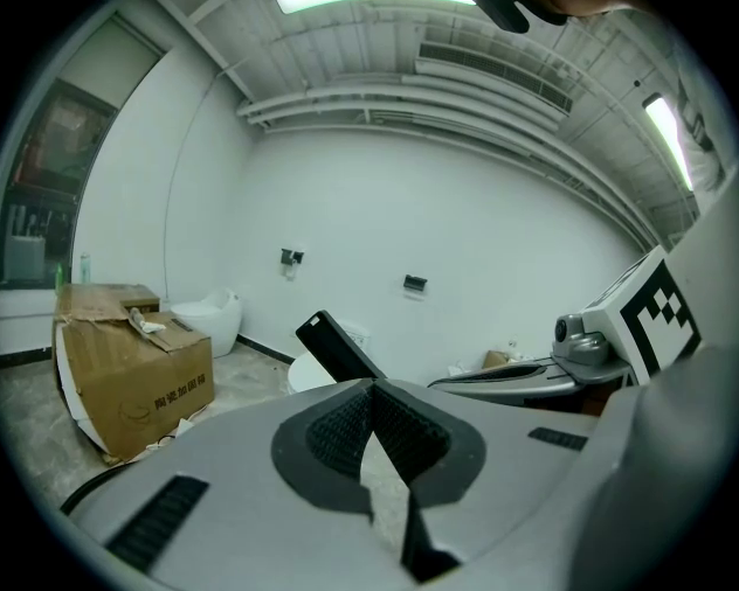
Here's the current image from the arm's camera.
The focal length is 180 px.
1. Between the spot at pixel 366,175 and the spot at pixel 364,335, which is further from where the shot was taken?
That would be the spot at pixel 366,175.
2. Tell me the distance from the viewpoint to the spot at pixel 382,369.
About 1.51 meters.
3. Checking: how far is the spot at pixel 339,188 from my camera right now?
Its depth is about 1.47 meters.
